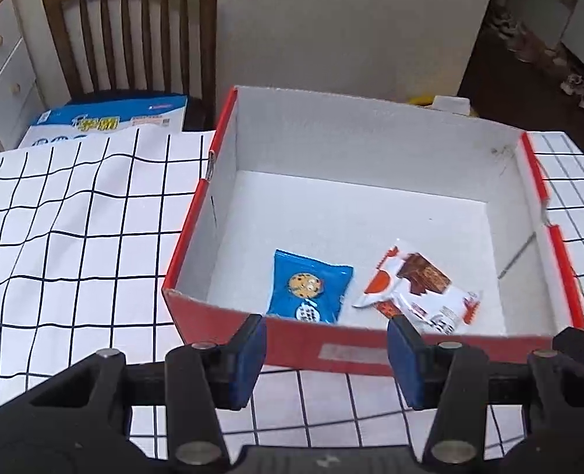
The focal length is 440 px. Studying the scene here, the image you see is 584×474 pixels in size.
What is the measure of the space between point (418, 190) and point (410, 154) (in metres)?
0.05

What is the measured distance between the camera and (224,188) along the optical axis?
15.34 inches

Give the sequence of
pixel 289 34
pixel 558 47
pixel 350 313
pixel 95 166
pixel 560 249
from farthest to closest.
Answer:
pixel 558 47 → pixel 289 34 → pixel 95 166 → pixel 350 313 → pixel 560 249

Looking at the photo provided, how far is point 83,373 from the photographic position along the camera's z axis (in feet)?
0.29

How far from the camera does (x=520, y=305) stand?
1.100 feet

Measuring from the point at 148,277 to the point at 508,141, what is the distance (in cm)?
35.9

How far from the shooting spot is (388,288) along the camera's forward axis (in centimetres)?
36.1

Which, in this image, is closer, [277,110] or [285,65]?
[277,110]

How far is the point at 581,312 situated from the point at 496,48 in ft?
8.19

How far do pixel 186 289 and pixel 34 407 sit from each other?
0.22m

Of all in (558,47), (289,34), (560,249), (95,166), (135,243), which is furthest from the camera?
(558,47)

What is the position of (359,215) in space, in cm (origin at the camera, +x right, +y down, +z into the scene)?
(6.6, -2.1, 42.6)

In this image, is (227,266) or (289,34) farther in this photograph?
(289,34)

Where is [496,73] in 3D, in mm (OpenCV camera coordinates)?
(1087, -877, 2034)

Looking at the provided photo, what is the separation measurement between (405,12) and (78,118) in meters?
0.90

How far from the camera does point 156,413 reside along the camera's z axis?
30.5cm

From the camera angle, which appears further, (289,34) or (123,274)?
(289,34)

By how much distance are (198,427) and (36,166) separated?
48.2 centimetres

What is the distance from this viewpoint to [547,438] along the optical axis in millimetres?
57

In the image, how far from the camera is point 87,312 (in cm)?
34.9

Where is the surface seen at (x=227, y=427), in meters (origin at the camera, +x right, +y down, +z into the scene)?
(-0.050, 0.143, 0.304)

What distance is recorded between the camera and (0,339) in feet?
1.05

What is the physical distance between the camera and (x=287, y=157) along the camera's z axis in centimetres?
42.8
